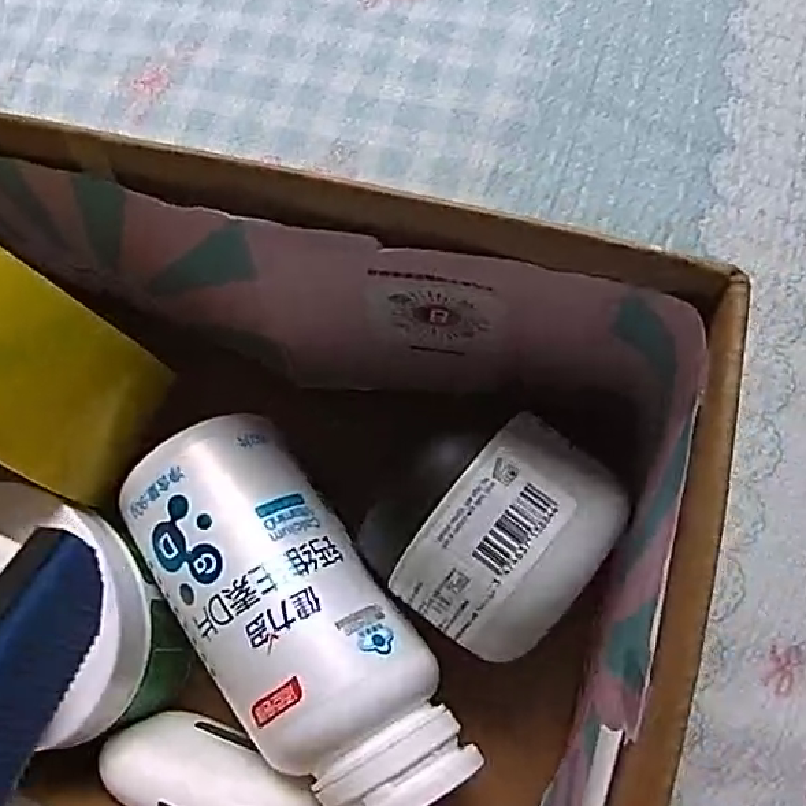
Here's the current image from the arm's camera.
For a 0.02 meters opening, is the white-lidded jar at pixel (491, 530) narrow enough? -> No.
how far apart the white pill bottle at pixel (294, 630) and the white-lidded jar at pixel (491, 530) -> 0.049 meters.
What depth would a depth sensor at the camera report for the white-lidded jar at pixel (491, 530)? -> 0.174 meters.
